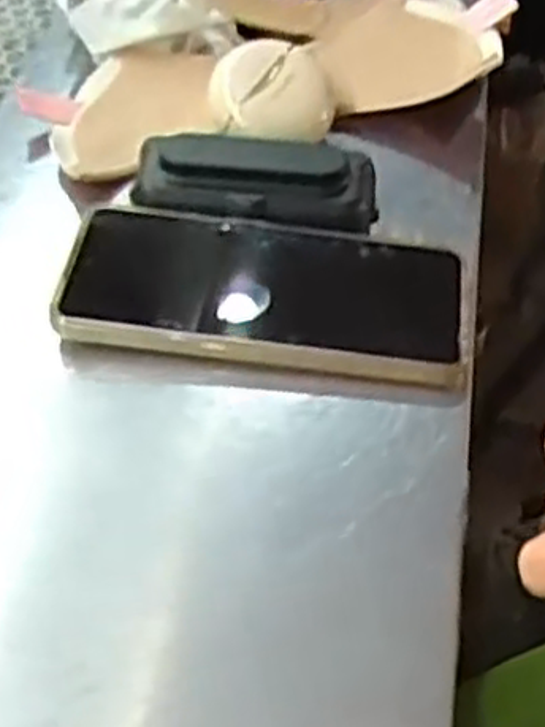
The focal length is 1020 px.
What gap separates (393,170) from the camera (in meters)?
0.514

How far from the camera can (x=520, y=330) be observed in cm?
153.3

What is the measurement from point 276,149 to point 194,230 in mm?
56

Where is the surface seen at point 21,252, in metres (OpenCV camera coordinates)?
(-0.114, -0.049, 0.480)

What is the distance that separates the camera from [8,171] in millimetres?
499

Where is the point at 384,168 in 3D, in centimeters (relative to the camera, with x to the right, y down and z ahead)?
(5.5, -9.3, 51.1)

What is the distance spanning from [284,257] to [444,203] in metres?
0.097

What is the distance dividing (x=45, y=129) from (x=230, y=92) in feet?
0.314

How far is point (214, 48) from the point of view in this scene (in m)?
0.565

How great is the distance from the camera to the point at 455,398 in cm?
40.8

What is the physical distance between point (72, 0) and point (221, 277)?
194 millimetres

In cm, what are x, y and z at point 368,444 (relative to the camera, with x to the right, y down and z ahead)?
(5.4, 4.6, 57.2)

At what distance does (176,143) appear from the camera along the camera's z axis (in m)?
0.476

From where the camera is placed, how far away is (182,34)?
21.52 inches

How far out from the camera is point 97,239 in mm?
441

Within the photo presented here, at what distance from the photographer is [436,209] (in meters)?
0.499

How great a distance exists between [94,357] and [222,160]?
0.365 ft
